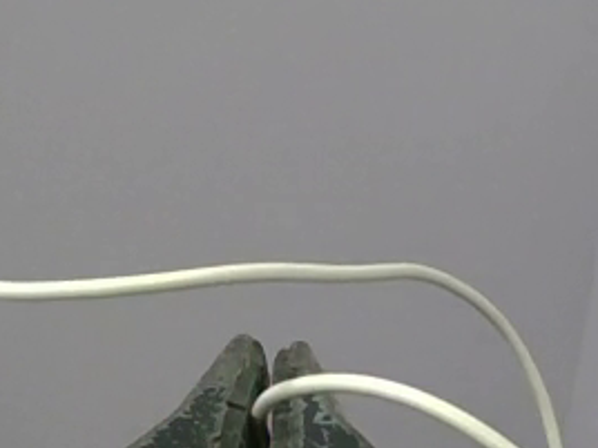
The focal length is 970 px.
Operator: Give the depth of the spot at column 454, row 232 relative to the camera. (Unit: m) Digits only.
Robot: 0.827
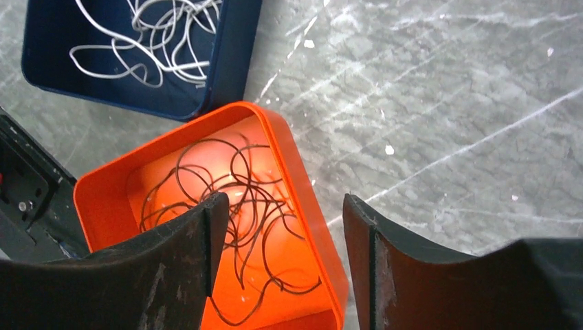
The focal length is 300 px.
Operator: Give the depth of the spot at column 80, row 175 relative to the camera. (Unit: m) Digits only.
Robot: 0.321
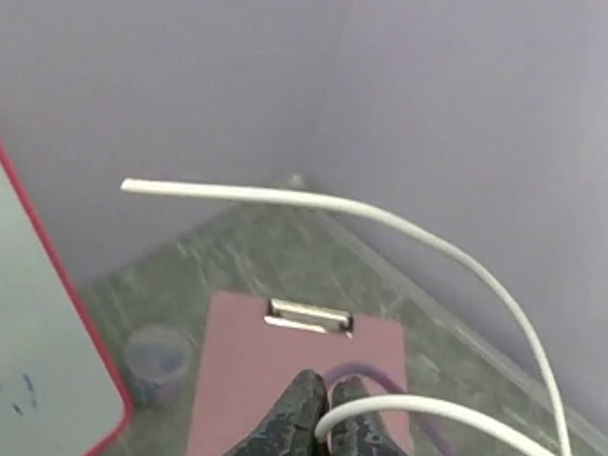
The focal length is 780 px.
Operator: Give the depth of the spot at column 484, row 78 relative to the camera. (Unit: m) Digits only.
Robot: 0.804
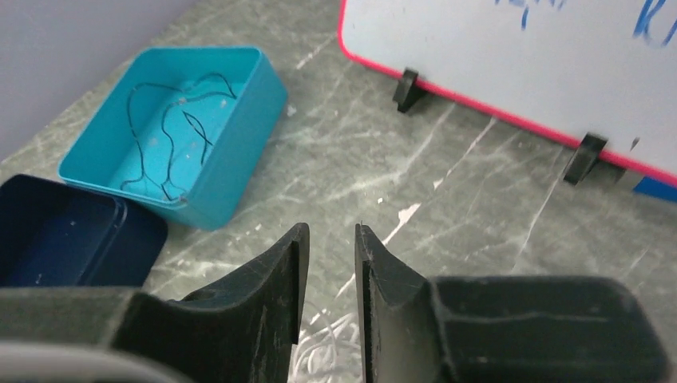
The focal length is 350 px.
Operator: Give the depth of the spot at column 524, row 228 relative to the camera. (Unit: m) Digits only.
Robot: 0.257
